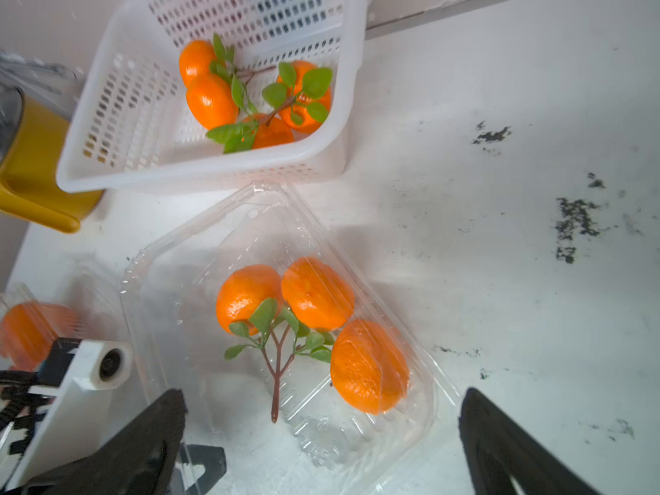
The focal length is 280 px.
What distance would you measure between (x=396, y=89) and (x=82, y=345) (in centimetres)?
34.7

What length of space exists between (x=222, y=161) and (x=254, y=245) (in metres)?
0.116

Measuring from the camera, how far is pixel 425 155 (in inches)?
10.42

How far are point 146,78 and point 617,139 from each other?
520 mm

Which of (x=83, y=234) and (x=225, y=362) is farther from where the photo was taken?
(x=83, y=234)

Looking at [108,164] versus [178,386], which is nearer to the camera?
[178,386]

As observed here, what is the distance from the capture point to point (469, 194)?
24.2 cm

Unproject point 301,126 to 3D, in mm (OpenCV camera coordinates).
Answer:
(-29, -113, 276)

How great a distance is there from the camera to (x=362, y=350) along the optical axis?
7.69 inches

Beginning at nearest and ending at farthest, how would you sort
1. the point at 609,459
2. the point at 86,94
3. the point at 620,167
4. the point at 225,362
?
the point at 609,459 < the point at 620,167 < the point at 225,362 < the point at 86,94

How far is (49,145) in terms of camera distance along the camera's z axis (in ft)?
1.217

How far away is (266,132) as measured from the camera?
25.7cm

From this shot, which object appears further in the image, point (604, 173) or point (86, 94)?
point (86, 94)

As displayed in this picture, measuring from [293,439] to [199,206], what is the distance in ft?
0.891

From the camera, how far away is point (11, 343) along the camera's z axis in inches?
12.59

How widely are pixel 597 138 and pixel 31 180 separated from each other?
2.036 ft

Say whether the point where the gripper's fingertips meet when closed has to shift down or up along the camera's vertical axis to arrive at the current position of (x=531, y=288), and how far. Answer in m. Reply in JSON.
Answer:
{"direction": "up", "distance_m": 0.022}

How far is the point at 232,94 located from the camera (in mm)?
320

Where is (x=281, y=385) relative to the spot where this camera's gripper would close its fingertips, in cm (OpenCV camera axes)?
(-4.3, 6.9, 16.2)

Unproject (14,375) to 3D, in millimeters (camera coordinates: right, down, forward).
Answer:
(-232, 88, 197)

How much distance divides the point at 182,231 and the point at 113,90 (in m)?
0.186

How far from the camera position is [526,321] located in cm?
20.6

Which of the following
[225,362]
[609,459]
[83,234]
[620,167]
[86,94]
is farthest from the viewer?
[83,234]

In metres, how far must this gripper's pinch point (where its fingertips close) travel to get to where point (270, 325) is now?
0.154

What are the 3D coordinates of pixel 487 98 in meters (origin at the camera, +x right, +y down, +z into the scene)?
(0.144, -0.127, 0.258)

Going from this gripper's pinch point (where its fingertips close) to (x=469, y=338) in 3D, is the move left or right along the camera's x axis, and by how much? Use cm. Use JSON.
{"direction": "right", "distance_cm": 10.8}

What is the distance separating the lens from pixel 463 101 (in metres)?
0.265
